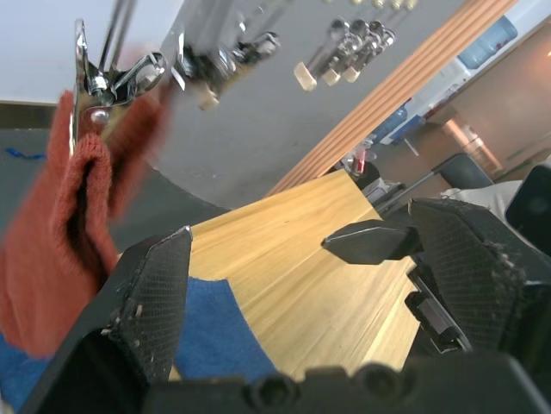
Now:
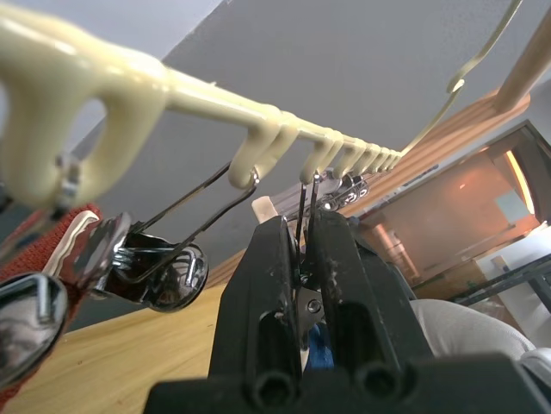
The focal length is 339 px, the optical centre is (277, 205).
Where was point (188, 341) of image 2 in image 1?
[271, 234]
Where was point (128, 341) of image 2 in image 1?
[223, 235]
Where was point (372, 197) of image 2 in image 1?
[425, 77]
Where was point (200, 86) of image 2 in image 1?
out of view
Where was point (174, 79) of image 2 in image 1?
out of view
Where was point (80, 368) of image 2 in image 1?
[193, 255]
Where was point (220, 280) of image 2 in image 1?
[290, 187]
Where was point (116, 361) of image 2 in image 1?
[218, 250]
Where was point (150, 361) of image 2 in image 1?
[243, 250]
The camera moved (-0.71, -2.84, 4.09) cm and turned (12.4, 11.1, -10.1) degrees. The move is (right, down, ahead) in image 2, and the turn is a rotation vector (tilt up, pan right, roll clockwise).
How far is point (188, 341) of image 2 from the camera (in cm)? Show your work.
In image 1: (271, 234)
Lens distortion: small
Without the rotation = (271, 234) rotated by (-12.4, -11.1, 10.1) degrees = (190, 304)
Shift in y = 304 - 341 = -37 px
Pixels from centre = 304 - 205 = 99 px
Depth = (focal length * move down - pixels from centre * move ahead) / shift = (339 * (-2.84) - 99 * 4.09) / (-37) = (-962.76 - 404.91) / (-37) = -1367.67 / (-37) = 37.0 cm
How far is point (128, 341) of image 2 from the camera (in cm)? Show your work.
In image 1: (223, 235)
Lens distortion: small
Without the rotation = (223, 235) rotated by (-12.4, -11.1, 10.1) degrees = (137, 298)
Shift in y = 298 - 341 = -43 px
Pixels from centre = 298 - 205 = 93 px
Depth = (focal length * move down - pixels from centre * move ahead) / shift = (339 * (-2.84) - 93 * 4.09) / (-43) = (-962.76 - 380.37) / (-43) = -1343.13 / (-43) = 31.2 cm
